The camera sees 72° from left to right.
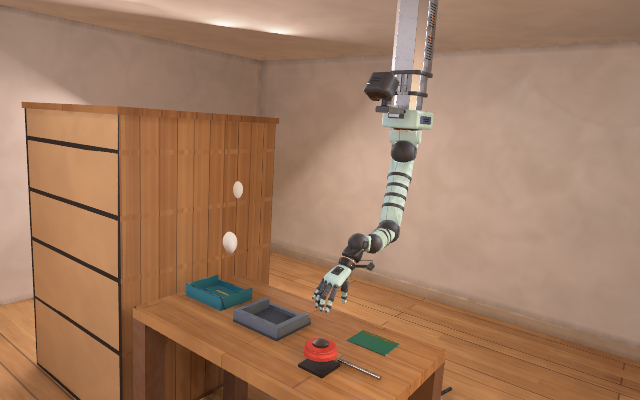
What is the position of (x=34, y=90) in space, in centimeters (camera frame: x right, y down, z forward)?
(-230.8, -88.5, 357.8)

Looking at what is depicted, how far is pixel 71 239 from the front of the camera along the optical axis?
233.9cm

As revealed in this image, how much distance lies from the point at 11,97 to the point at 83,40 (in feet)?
2.53

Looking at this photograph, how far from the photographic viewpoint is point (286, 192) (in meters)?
5.45

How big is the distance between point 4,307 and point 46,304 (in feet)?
4.43

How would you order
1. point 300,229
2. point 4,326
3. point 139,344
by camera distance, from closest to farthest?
point 139,344, point 4,326, point 300,229

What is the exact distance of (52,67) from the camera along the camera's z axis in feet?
12.00

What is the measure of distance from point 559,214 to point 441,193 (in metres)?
1.02

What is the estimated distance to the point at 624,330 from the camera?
3.44 meters

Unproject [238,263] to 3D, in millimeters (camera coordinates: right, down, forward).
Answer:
(-488, 380, 2650)

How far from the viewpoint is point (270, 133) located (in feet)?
8.86

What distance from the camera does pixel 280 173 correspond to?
17.991 ft

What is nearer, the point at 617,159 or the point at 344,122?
the point at 617,159

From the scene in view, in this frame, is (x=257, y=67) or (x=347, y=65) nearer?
(x=347, y=65)

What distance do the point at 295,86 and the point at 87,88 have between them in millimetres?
2220

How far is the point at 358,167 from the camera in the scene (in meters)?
4.78

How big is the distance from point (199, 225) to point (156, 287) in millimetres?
381

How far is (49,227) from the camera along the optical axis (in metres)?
2.50

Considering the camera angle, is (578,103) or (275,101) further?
(275,101)

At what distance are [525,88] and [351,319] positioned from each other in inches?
107.66

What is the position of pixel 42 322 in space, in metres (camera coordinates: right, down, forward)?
(-1.689, 0.745, 2.694)

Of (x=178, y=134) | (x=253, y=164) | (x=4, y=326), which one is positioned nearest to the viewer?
(x=178, y=134)

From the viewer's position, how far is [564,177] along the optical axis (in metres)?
3.59
